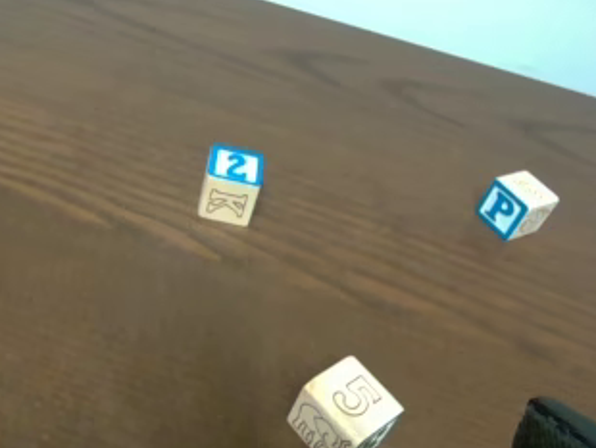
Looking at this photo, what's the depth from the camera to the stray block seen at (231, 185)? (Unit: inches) 13.0
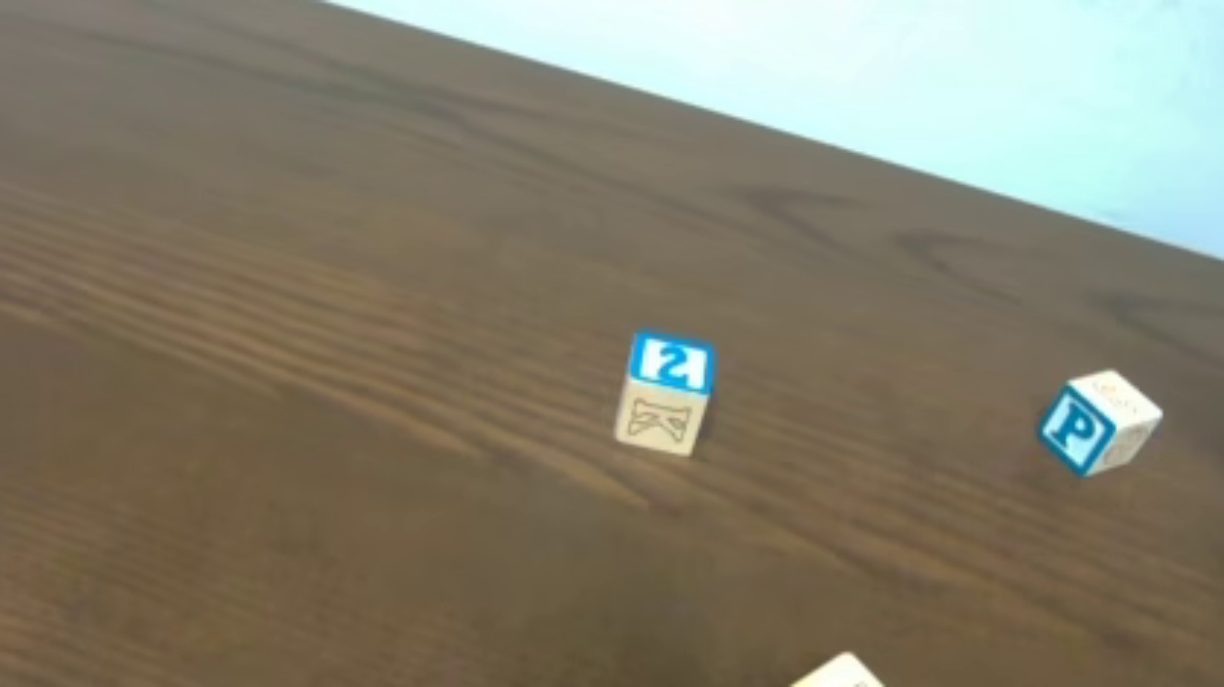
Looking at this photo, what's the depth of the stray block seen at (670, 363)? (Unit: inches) 13.2
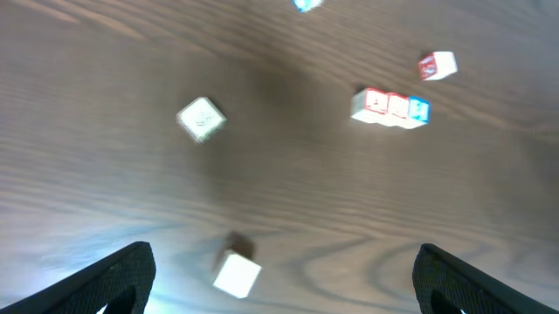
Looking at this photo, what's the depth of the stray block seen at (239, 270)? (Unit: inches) 10.1
